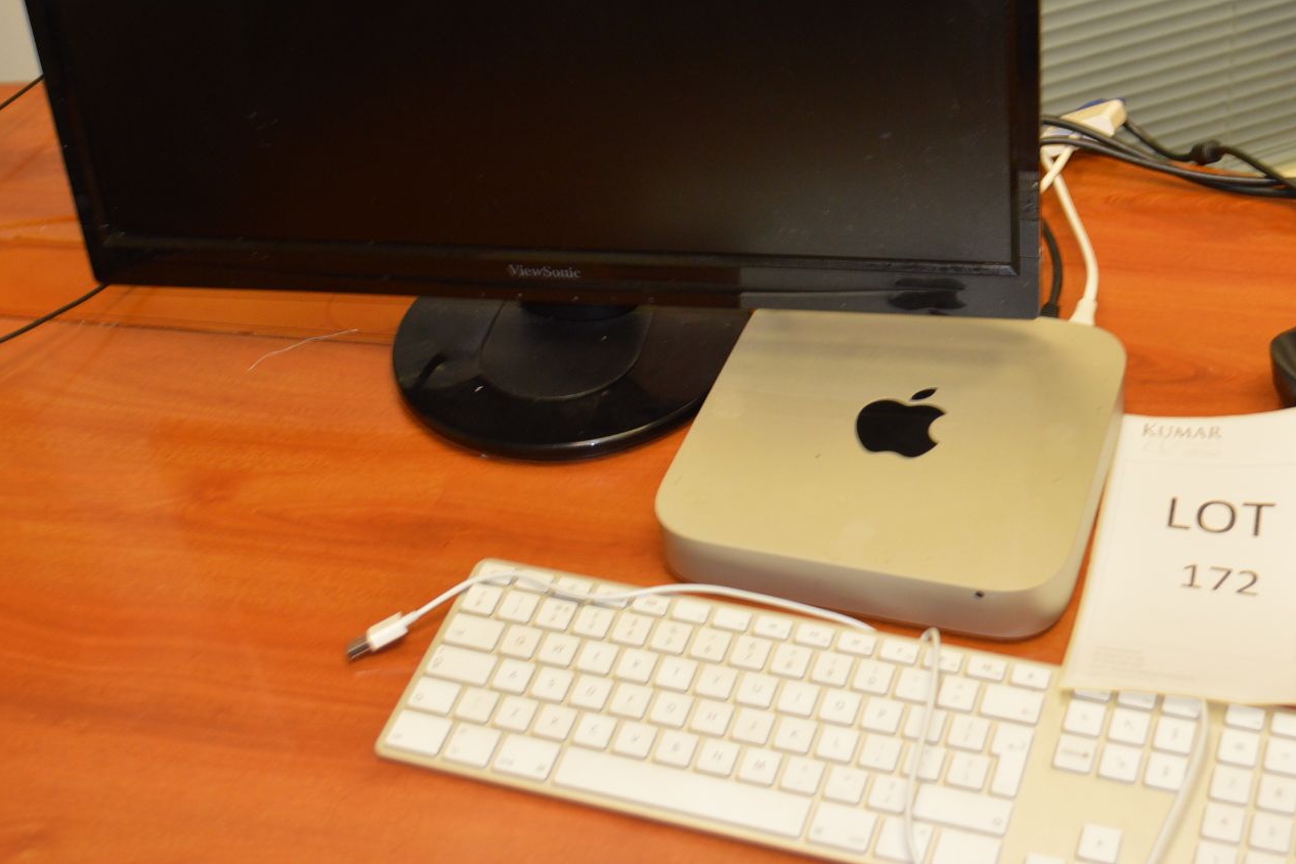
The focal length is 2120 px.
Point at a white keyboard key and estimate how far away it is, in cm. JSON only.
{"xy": [685, 791], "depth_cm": 87.7}
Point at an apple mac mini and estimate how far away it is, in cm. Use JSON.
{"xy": [901, 468], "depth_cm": 98.2}
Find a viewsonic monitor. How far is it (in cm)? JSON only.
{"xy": [540, 19], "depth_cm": 99.1}
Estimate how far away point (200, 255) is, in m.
1.091
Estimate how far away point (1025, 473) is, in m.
0.970
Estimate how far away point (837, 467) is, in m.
0.988
